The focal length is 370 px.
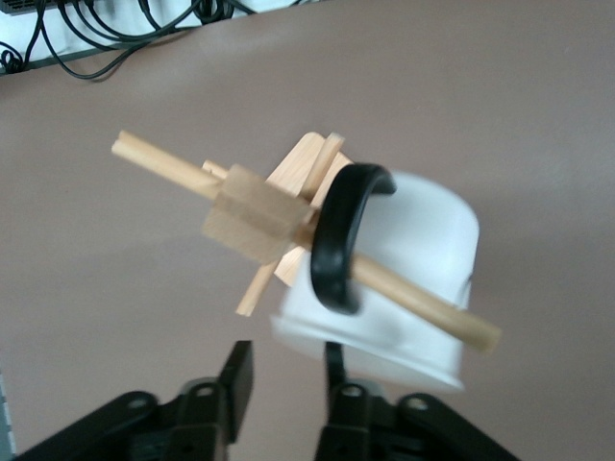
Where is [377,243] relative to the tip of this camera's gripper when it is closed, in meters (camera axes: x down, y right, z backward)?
(-0.058, 0.040, -0.001)

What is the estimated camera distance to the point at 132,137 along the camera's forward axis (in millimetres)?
137

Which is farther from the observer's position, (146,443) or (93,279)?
(93,279)

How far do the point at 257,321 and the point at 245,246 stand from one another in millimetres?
368

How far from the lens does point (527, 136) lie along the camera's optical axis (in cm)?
43.3

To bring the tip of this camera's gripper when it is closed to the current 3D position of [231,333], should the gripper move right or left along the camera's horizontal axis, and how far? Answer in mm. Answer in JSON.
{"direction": "left", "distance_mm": 91}

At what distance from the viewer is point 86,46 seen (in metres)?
0.479

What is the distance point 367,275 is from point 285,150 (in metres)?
0.350

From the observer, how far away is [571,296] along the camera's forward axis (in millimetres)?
433

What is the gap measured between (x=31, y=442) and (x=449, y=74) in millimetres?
725

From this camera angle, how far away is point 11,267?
0.500 metres

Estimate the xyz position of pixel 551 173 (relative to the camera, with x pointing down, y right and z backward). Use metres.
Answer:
(-0.072, 0.281, -0.432)

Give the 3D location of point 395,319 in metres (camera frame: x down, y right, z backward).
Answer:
(0.037, 0.037, -0.164)

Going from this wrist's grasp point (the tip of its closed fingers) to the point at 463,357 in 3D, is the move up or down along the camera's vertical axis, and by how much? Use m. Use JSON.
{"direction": "down", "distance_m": 0.086}

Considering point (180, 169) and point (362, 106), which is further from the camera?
point (362, 106)

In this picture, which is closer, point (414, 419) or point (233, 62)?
point (414, 419)

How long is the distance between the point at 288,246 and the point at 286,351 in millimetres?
370

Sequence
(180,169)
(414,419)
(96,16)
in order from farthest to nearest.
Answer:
1. (96,16)
2. (180,169)
3. (414,419)

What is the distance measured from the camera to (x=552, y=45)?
428 millimetres

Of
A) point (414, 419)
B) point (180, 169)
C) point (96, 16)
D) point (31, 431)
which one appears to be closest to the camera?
point (414, 419)

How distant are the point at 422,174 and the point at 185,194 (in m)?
0.295

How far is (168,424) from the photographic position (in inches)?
4.26

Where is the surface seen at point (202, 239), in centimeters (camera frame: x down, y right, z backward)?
(0.6, -13.8, -47.3)

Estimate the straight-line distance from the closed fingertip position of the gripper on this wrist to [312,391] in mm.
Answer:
329

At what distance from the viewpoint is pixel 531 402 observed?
44.0cm

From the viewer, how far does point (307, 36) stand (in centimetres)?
45.4

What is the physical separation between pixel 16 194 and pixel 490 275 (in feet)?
2.034
